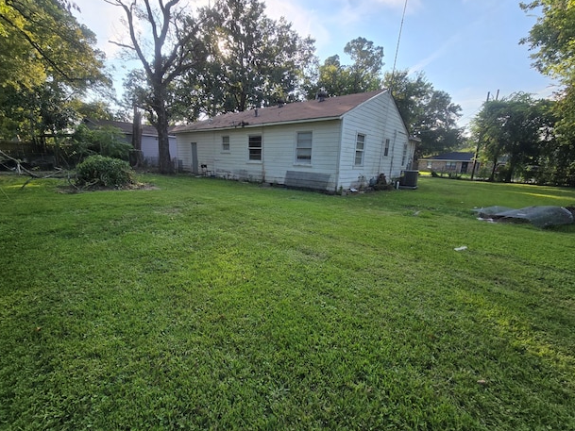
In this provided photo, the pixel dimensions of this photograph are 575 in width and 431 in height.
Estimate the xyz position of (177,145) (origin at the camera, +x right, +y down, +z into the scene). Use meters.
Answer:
(-7.70, -4.93, 17.21)

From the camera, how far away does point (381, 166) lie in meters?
12.6

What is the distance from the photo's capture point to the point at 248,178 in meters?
12.6

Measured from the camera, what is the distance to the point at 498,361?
1.78m

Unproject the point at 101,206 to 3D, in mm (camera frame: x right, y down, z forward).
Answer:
(-4239, -218, 5581)

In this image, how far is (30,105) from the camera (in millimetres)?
15683

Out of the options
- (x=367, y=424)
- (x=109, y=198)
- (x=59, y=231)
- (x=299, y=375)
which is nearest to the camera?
(x=367, y=424)

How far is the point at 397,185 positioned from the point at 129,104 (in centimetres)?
1984

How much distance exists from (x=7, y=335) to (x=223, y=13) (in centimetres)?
2248

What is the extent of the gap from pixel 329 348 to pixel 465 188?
1634 cm

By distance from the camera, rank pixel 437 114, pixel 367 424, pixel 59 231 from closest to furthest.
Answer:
pixel 367 424, pixel 59 231, pixel 437 114

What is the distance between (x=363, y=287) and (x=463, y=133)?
40.5m

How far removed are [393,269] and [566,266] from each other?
2510 millimetres

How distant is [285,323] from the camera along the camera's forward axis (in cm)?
209

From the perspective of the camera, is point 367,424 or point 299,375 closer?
point 367,424

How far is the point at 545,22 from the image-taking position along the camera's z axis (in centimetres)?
1348

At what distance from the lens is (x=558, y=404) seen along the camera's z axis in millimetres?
1475

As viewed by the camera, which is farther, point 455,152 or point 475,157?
point 455,152

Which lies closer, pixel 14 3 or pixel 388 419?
pixel 388 419

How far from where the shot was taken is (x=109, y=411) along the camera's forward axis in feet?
4.48

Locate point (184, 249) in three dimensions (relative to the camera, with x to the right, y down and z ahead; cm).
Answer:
(-150, 49, 356)

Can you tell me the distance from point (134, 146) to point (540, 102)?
1362 inches

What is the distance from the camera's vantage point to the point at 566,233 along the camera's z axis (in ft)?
17.0
